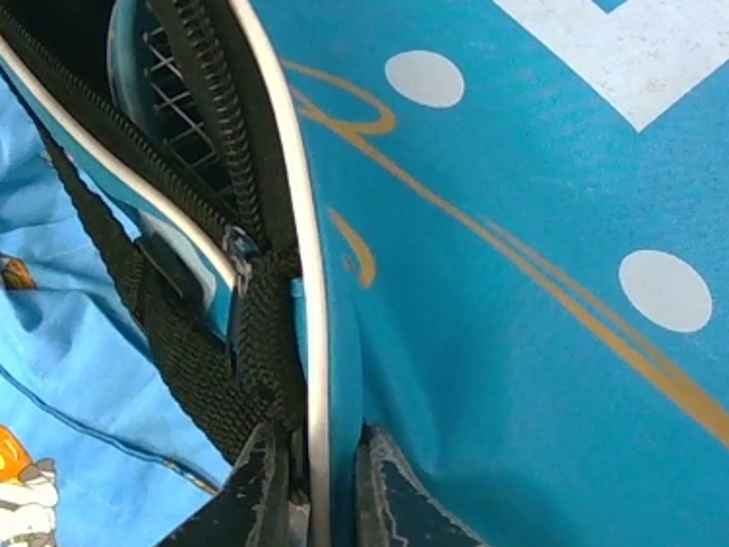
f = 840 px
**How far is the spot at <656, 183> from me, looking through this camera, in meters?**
Approximately 0.215 m.

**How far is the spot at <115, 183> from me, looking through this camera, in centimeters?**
Approximately 15.9 cm.

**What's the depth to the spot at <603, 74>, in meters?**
Approximately 0.227 m.

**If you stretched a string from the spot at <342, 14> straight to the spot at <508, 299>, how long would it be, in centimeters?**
Approximately 8.6 cm.

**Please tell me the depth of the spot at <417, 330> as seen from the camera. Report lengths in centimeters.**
Approximately 17.9 cm.

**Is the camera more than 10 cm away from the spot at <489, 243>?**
Yes.

